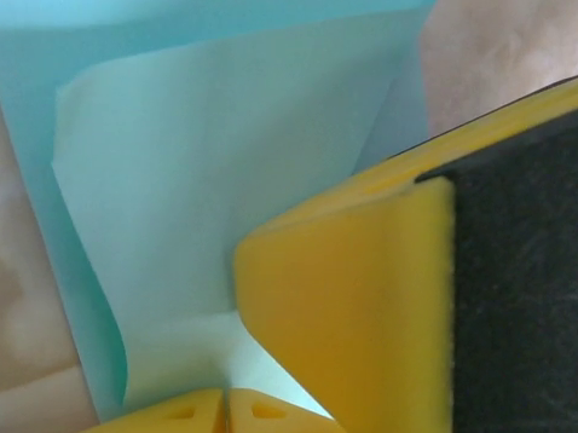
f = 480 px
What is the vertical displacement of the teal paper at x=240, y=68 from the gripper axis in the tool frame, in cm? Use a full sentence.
In the wrist camera image, the vertical offset of the teal paper at x=240, y=68 from the gripper's pointing line is 6.2 centimetres up.
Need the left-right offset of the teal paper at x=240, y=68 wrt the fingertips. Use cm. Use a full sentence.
The arm's lateral step to align the jaws with the teal paper at x=240, y=68 is 0.3 centimetres to the right.
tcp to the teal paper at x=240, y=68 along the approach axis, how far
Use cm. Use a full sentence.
To be level with the teal paper at x=240, y=68, the gripper must still advance 2.1 centimetres.
